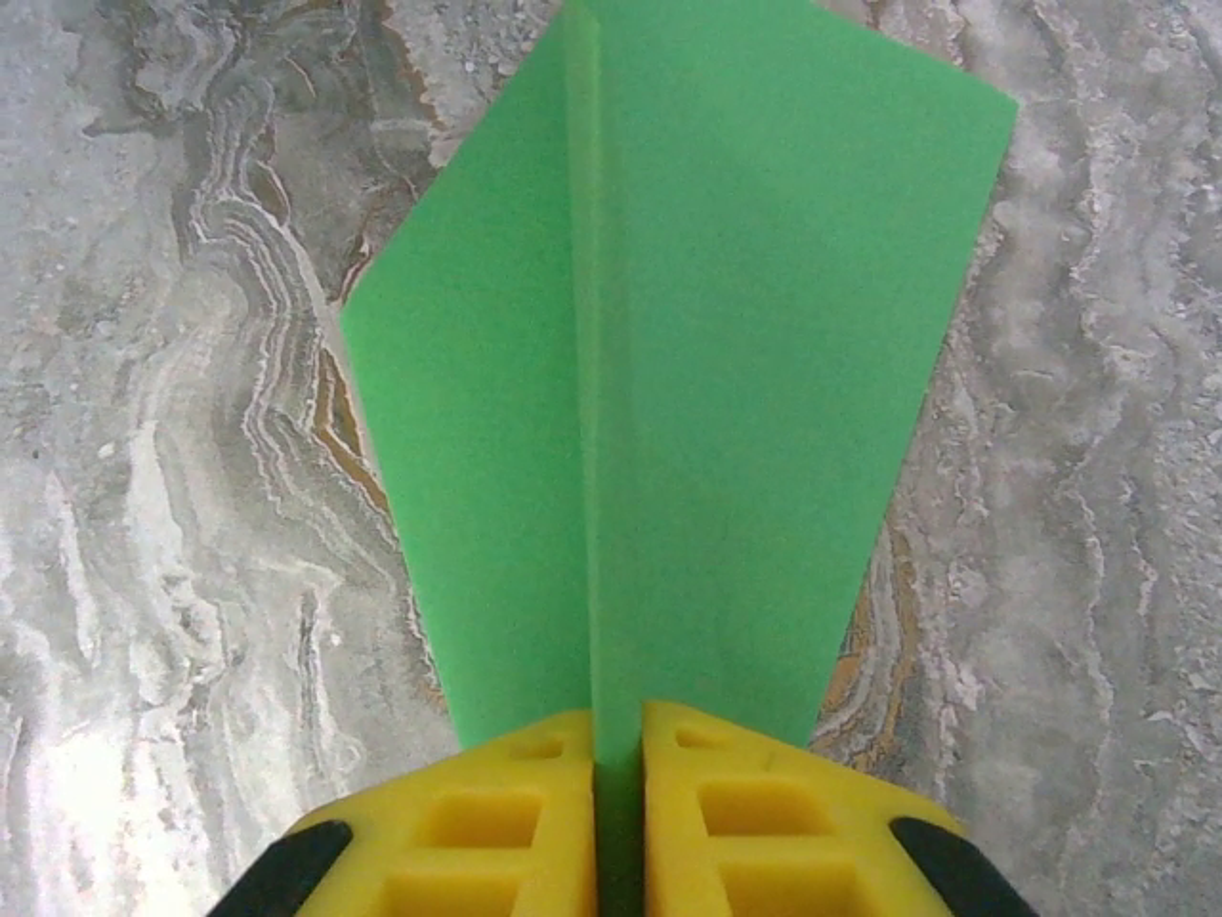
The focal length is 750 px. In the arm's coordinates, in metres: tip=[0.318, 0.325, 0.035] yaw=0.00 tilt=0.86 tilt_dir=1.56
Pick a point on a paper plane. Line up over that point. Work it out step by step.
Paper plane: at (726, 344)
Where the gripper would land: (620, 748)
Gap right in the picture ≈ 0.019 m
Gap up in the picture ≈ 0.063 m
Picture right, in the arm's axes = (cos(yaw), sin(yaw)) = (cos(0.00), sin(0.00)) = (1.000, 0.000)
Picture up, in the arm's axes = (-sin(yaw), cos(yaw)) = (0.000, 1.000)
Move = gap right × picture right + gap up × picture up = 0.019 × (1.000, 0.000) + 0.063 × (0.000, 1.000) = (0.019, 0.063) m
Goal = tip + move = (0.318, 0.325) + (0.019, 0.063) = (0.337, 0.388) m
Length of the move = √(0.019² + 0.063²) = 0.066 m
Already lined up (within 0.02 m)? 0.066 ≥ 0.02, so no
